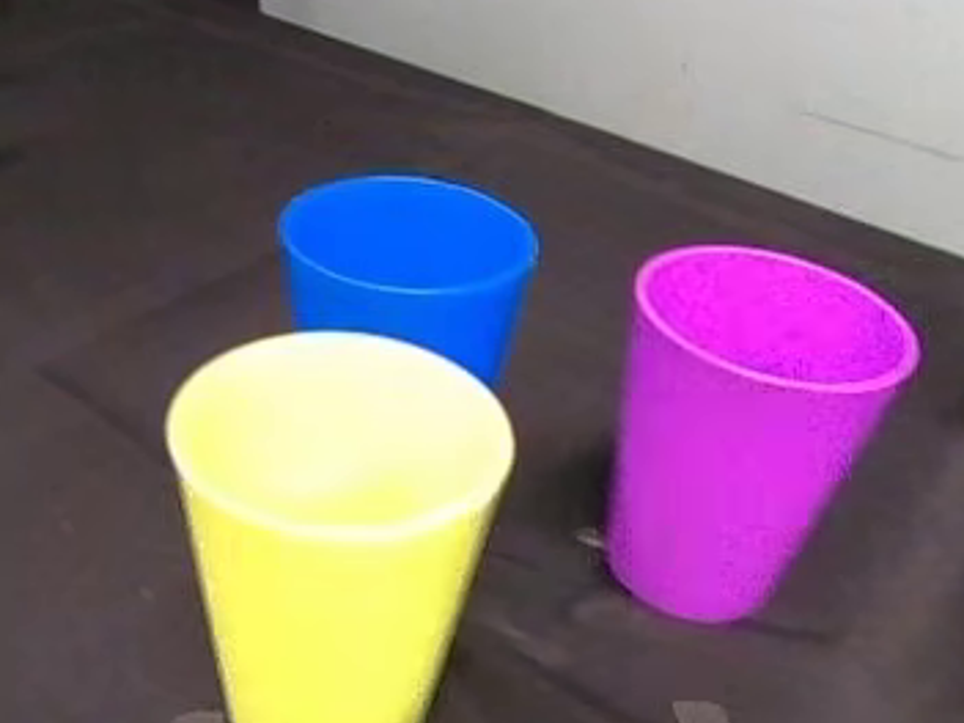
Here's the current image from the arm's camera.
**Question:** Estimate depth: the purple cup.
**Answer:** Approximately 24.8 cm.

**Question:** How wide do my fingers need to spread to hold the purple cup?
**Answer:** Somewhere near 5.4 cm.

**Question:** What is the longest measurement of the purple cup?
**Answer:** Probably 9.2 cm.

